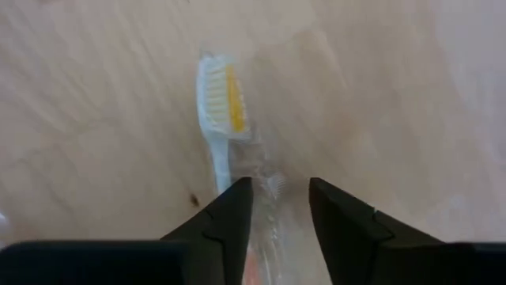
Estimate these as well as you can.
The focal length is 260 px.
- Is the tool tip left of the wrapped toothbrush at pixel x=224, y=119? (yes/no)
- No.
